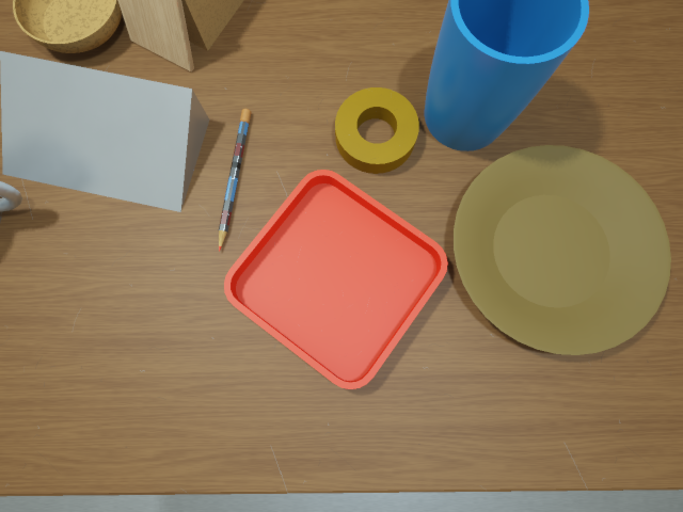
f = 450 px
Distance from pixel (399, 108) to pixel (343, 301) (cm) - 15.9 cm
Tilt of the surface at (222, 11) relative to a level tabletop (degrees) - 90°
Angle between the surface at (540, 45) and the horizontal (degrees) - 88°
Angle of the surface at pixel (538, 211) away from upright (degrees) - 90°
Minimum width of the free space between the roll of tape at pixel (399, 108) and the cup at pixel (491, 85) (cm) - 0.9 cm
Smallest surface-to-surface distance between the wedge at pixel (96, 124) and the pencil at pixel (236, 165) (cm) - 2.7 cm
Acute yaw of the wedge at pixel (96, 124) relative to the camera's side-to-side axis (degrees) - 12°
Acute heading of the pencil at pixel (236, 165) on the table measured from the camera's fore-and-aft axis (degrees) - 9°
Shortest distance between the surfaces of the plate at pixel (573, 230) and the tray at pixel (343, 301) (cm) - 0.6 cm
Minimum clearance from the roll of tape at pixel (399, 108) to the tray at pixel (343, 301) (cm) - 1.9 cm
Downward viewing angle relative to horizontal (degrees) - 78°
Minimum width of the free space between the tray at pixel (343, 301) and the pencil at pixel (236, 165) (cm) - 2.1 cm
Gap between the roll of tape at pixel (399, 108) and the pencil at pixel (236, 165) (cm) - 7.2 cm
